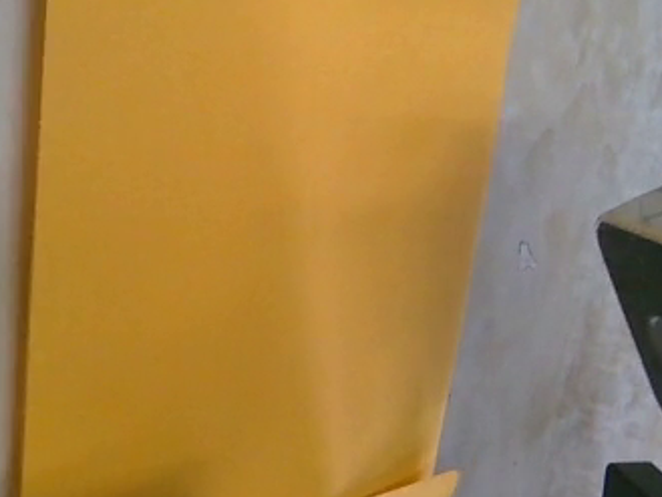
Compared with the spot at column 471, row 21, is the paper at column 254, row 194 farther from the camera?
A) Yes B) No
B
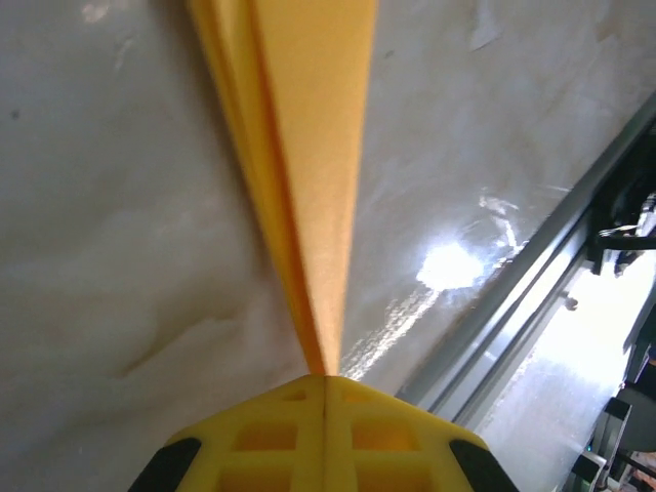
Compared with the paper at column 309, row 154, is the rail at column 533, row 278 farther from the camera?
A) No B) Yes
B
